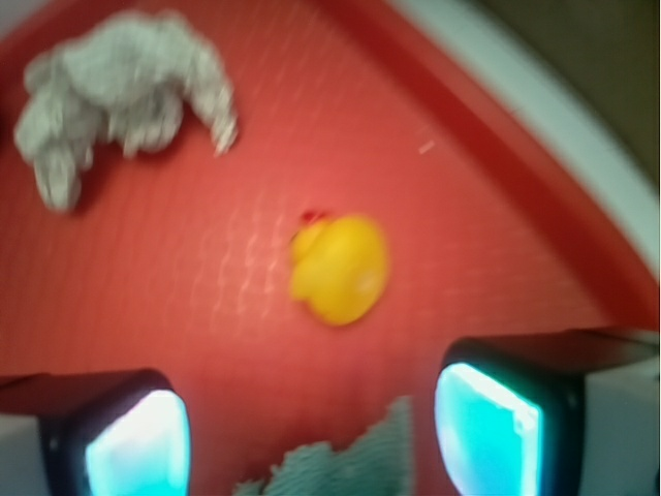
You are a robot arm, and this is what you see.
The distance from the camera to the duck is 0.095m.
The true width of the duck is 0.030m.
Looking through the camera, the cloth is about 0.102m away.
